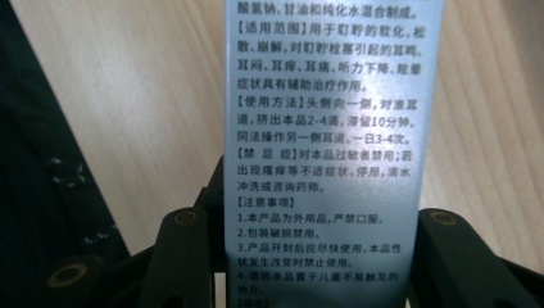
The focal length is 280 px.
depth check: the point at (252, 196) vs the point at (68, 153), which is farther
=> point at (68, 153)
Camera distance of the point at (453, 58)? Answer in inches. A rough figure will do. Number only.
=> 6
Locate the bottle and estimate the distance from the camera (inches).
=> Bottle not found
